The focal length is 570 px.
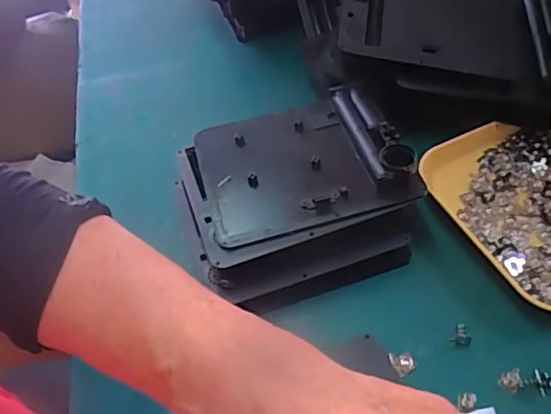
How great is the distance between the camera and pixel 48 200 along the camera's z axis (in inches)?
10.77

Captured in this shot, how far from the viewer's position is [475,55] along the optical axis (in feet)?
1.324

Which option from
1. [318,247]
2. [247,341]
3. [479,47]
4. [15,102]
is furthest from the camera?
[15,102]

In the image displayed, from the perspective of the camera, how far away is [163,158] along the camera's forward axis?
0.452m

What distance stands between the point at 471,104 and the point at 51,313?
31.2cm

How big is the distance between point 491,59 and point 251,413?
30.6 cm

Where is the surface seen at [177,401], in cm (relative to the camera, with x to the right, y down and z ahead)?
(-3.9, 7.8, 23.5)

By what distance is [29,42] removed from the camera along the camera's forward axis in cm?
88.5

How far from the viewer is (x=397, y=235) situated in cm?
36.0

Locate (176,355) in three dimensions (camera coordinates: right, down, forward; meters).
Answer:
(-0.040, 0.060, 0.237)

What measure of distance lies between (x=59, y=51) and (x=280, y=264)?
69.0cm

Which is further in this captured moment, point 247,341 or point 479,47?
point 479,47

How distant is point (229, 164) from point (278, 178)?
3.7cm

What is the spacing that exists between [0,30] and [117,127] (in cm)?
54.7

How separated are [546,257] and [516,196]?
0.050 metres

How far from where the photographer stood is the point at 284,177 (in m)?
0.375

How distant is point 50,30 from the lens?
2.783 feet

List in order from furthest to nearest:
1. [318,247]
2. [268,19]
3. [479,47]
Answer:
1. [268,19]
2. [479,47]
3. [318,247]

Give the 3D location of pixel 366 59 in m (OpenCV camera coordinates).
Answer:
(0.066, -0.107, 0.404)

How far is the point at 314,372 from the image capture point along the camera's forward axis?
0.235 m

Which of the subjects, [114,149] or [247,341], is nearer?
[247,341]

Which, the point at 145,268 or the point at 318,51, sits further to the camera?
the point at 318,51

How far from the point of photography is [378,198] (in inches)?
13.88
